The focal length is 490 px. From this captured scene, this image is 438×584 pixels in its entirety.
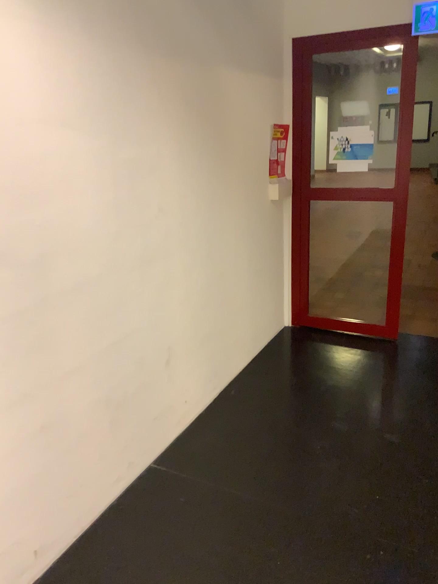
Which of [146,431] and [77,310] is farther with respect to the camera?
[146,431]

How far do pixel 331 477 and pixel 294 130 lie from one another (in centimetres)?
234

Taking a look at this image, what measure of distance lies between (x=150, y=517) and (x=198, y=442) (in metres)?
0.54

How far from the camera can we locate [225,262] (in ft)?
9.50

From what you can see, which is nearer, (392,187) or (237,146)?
(237,146)

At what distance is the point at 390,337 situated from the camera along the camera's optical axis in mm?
3559

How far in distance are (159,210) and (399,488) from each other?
1.63 meters

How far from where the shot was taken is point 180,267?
2.45m

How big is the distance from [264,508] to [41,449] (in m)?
0.95

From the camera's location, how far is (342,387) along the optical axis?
2967 millimetres

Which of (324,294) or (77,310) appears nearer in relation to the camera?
(77,310)

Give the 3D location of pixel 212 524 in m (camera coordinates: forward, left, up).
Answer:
(1.96, 0.02, -0.96)

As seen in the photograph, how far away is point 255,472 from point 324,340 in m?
1.59

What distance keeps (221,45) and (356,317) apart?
245 cm

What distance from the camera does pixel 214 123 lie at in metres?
2.61

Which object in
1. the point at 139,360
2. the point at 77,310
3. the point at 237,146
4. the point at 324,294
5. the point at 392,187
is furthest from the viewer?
the point at 324,294

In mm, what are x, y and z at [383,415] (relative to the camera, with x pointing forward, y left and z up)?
(2670, -906, -711)

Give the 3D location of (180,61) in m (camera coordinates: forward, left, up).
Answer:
(2.26, 0.18, 1.04)

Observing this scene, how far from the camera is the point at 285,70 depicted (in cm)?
333

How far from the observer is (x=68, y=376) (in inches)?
71.4

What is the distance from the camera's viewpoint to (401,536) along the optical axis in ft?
6.17

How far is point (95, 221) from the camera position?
186cm

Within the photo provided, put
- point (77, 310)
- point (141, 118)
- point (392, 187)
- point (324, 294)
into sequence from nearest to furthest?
point (77, 310)
point (141, 118)
point (392, 187)
point (324, 294)
